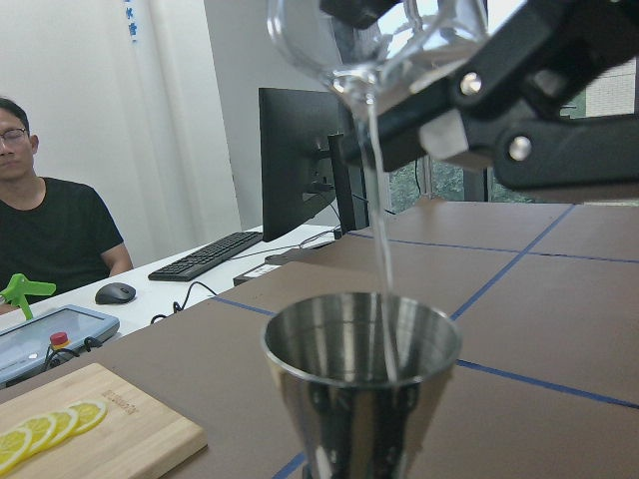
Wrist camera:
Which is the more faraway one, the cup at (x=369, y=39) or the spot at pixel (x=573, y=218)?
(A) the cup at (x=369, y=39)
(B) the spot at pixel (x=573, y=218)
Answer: (B) the spot at pixel (x=573, y=218)
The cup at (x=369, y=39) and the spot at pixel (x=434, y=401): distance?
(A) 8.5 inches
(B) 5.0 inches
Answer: (B) 5.0 inches
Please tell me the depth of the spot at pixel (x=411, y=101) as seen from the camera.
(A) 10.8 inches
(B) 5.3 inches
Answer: (B) 5.3 inches
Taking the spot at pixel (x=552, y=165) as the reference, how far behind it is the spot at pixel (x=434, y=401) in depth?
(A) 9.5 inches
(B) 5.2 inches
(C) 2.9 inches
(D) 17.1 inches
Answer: (C) 2.9 inches
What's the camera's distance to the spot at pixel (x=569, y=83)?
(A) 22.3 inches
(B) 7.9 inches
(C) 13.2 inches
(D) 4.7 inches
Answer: (D) 4.7 inches
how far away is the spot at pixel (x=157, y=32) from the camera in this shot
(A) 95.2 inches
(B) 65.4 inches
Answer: (A) 95.2 inches
